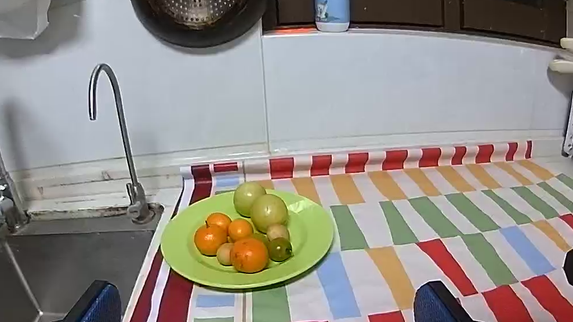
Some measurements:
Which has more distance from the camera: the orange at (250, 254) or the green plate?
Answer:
That's the green plate.
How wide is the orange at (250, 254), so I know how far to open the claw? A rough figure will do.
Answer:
Close to 4 centimeters.
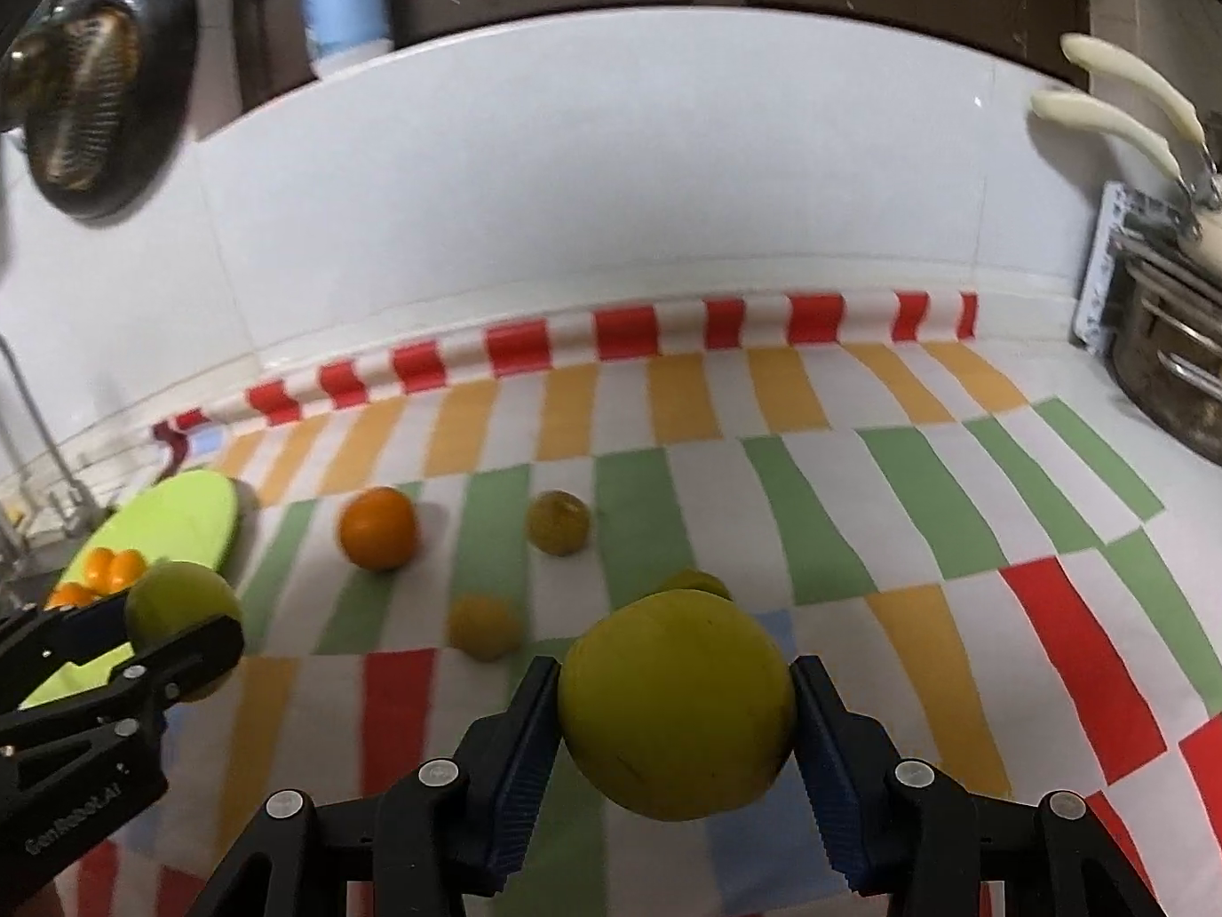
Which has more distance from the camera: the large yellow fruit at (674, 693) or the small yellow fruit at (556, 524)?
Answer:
That's the small yellow fruit.
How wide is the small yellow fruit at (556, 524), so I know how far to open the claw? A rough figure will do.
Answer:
Close to 3 centimeters.
